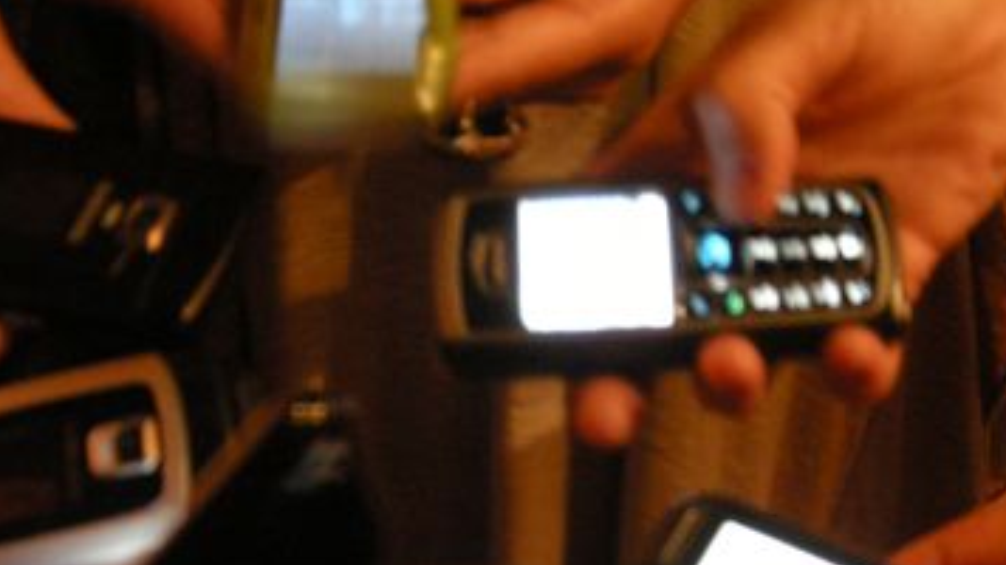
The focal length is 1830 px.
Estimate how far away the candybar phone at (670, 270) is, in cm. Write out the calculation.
Edges: (437, 279), (900, 279)
True size across the line of sight ≈ 11.1 cm
Size in pixels = 900 − 437 = 463 px
Distance = focal length × true size ÷ size in pixels = 1830 × 11.1 ÷ 463 = 43.9 cm
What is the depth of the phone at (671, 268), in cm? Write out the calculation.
Edges: (437, 283), (902, 283)
True size across the line of sight ≈ 11.1 cm
Size in pixels = 902 − 437 = 465 px
Distance = focal length × true size ÷ size in pixels = 1830 × 11.1 ÷ 465 = 43.7 cm
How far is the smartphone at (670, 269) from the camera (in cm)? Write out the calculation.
Edges: (434, 287), (903, 287)
True size across the line of sight ≈ 11.2 cm
Size in pixels = 903 − 434 = 469 px
Distance = focal length × true size ÷ size in pixels = 1830 × 11.2 ÷ 469 = 43.7 cm
